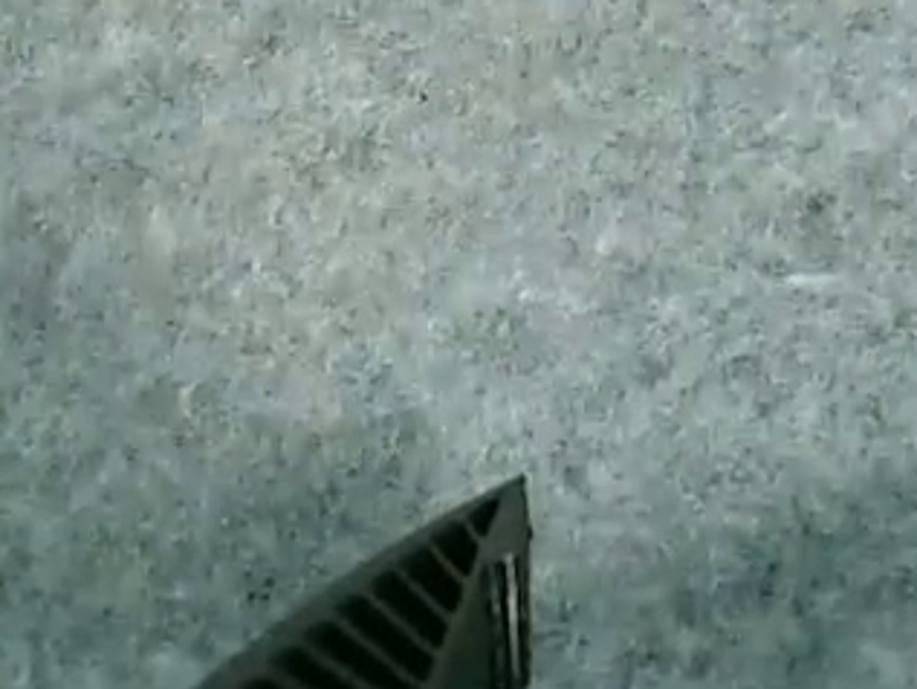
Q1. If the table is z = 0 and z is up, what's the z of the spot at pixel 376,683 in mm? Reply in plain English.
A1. It's 53 mm up.

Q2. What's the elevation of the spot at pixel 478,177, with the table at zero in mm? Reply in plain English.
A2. Its height is 0 mm.

